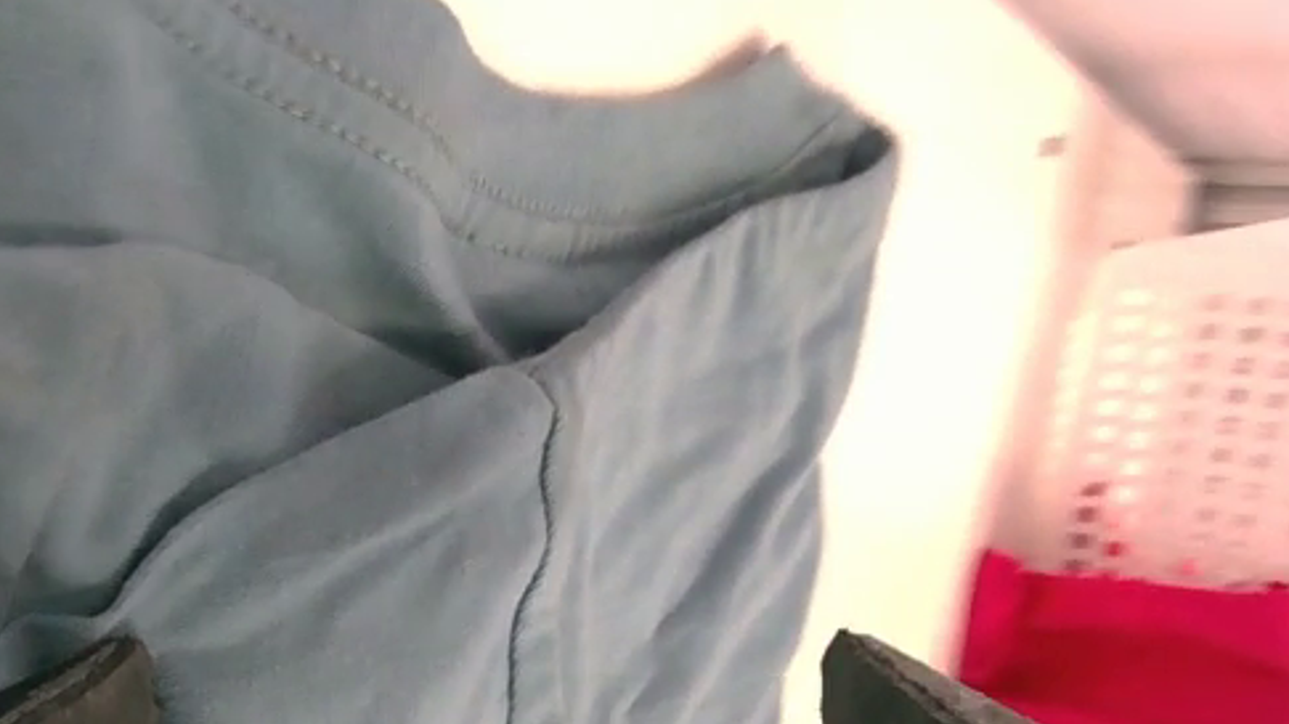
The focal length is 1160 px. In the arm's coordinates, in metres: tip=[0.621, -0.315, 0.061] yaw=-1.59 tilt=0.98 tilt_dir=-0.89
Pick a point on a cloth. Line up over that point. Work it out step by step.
Cloth: at (1, 295)
Where the gripper would land: (269, 576)
Offset right in the image ~ -0.033 m
Offset up in the image ~ 0.045 m
Image right, in the arm's axes = (cos(yaw), sin(yaw)) = (cos(-1.59), sin(-1.59)) = (-0.019, -1.000)
Image up, in the arm's axes = (-sin(yaw), cos(yaw)) = (1.000, -0.019)
Move = offset right * image right + offset up * image up = -0.033 * (-0.019, -1.000) + 0.045 * (1.000, -0.019) = (0.046, 0.032) m
Target = tip + move = (0.621, -0.315) + (0.046, 0.032) = (0.667, -0.283) m
Distance to move = sqrt(0.046**2 + 0.032**2) = 0.056 m
Lined up before moving (within 0.02 m)? 0.056 >= 0.02, so no
